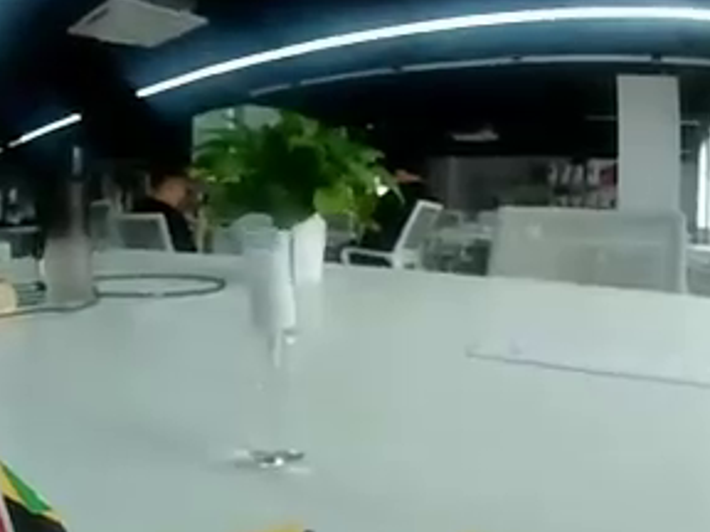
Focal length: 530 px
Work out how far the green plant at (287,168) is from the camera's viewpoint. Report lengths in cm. 84.3
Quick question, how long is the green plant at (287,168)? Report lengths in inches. 13.4
